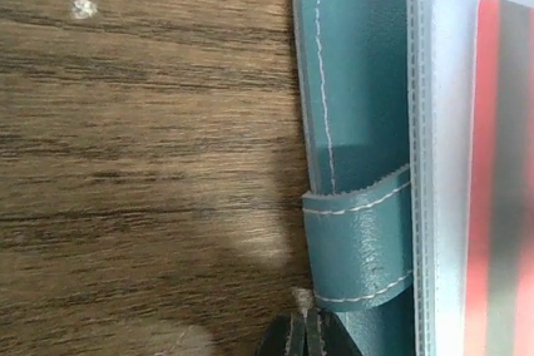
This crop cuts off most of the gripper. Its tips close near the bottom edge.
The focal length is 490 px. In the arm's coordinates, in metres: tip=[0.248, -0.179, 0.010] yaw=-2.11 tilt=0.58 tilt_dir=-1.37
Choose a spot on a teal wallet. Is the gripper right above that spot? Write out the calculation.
Teal wallet: pixel (351, 20)
Where the gripper would land: (297, 335)
Error right in the picture ≈ 0.008 m
Error up in the picture ≈ 0.062 m
Picture right, in the arm's axes = (cos(yaw), sin(yaw)) = (cos(-2.11), sin(-2.11)) = (-0.513, -0.858)
Picture up, in the arm's axes = (-sin(yaw), cos(yaw)) = (0.858, -0.513)
Move = error right × picture right + error up × picture up = 0.008 × (-0.513, -0.858) + 0.062 × (0.858, -0.513) = (0.049, -0.039) m
New position = tip + move = (0.248, -0.179) + (0.049, -0.039) = (0.297, -0.218) m
Distance to move = √(0.049² + (-0.039)²) = 0.063 m
Lined up (within 0.02 m)? 0.063 ≥ 0.02, so no
